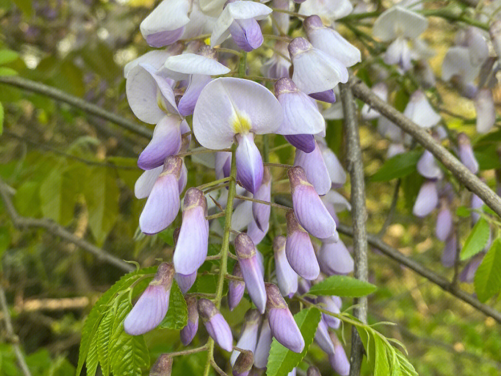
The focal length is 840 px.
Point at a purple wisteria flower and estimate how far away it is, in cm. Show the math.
Position in the image: (237, 122)
Opposite edges: (223, 78), (257, 190)
Apparent span = √((257 − 223)² + (190 − 78)²) = 117 px
True span ≈ 3.2 cm
Depth = focal length × true span ÷ apparent span = 840 × 3.2 ÷ 117 = 23.0 cm
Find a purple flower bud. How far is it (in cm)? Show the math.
Position in the image: (192, 233)
Opposite edges: (187, 274), (198, 188)
Apparent span = √((198 − 187)² + (274 − 188)²) = 87 px
True span ≈ 2.3 cm
Depth = focal length × true span ÷ apparent span = 840 × 2.3 ÷ 87 = 22.2 cm
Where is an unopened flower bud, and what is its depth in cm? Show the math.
Position in the image: (151, 304)
Opposite edges: (133, 335), (171, 265)
Apparent span = √((171 − 133)² + (335 − 265)²) = 80 px
True span ≈ 2.1 cm
Depth = focal length × true span ÷ apparent span = 840 × 2.1 ÷ 80 = 22.1 cm
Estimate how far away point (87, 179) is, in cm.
41.5
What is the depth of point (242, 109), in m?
0.228
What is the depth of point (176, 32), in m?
0.252
